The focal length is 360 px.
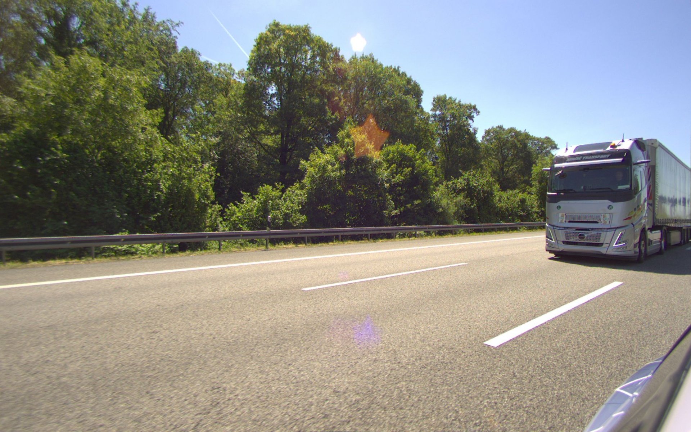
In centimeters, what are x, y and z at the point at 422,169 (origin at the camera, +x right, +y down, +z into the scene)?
(648, -320, 2832)

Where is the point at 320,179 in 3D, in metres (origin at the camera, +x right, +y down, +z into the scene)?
(-1.27, -1.96, 22.23)

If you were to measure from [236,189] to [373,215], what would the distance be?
1758cm

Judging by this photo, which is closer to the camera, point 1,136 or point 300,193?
point 1,136

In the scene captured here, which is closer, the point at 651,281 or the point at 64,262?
the point at 651,281

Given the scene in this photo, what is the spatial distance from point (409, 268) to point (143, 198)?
1147cm

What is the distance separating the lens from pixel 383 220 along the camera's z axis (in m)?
24.7

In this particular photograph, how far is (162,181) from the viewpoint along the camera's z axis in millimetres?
16859

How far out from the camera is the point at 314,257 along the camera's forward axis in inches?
453

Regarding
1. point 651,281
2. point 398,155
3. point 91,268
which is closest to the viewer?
point 651,281

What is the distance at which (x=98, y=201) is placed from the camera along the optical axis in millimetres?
14014

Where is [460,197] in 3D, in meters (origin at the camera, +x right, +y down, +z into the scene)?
(10.02, -1.19, 30.03)

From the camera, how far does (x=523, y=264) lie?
33.2 ft

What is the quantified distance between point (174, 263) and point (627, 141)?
14014 millimetres

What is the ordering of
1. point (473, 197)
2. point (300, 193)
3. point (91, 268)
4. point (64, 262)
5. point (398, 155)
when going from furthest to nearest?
1. point (473, 197)
2. point (398, 155)
3. point (300, 193)
4. point (64, 262)
5. point (91, 268)

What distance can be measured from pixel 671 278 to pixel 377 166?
1691 cm

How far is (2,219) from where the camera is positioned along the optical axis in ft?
39.8

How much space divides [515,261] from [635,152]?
4.82 m

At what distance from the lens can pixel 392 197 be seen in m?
27.4

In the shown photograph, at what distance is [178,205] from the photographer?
16.0 meters

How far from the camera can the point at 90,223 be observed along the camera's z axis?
13.4 meters

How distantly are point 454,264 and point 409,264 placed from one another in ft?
4.47

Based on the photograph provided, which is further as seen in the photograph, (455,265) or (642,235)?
(642,235)
